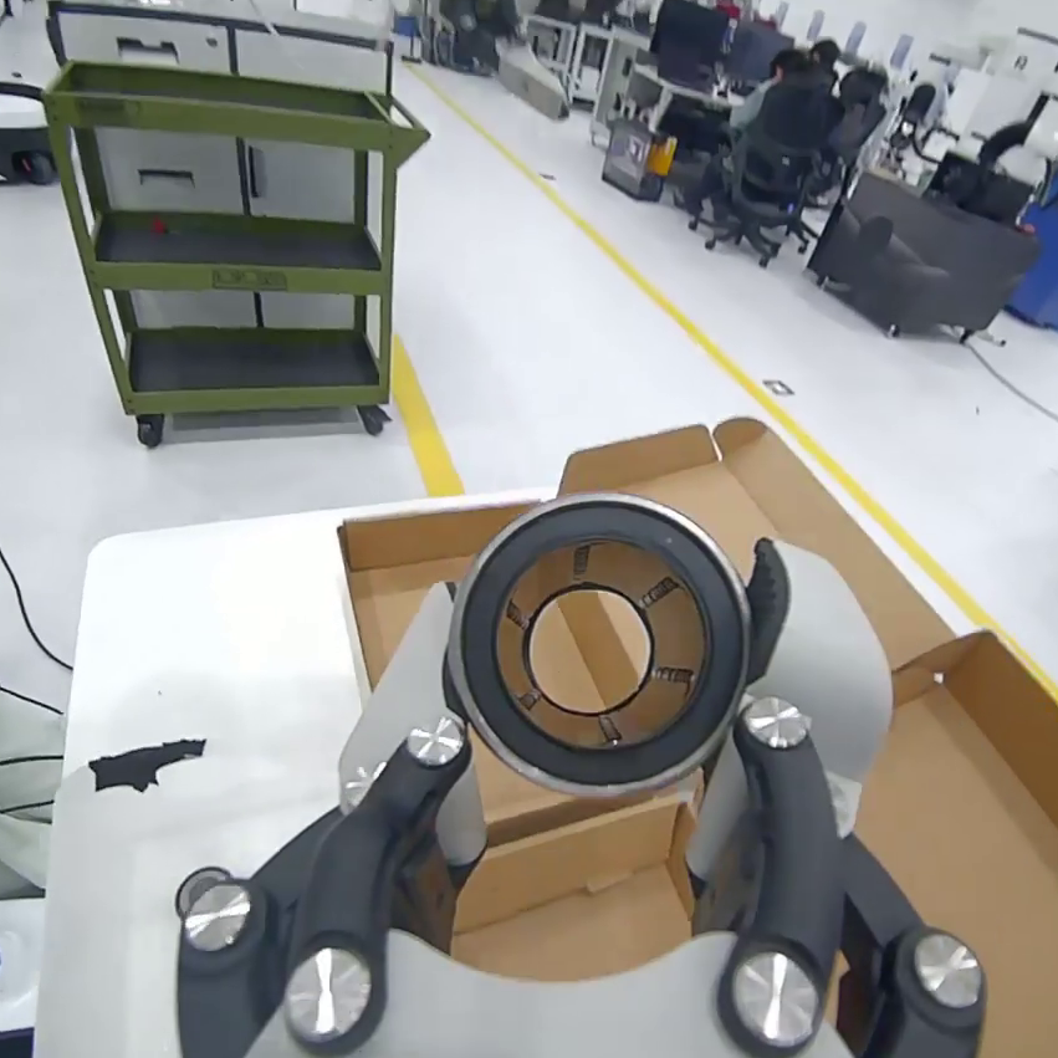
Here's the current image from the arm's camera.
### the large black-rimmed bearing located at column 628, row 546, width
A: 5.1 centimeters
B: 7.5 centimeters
A

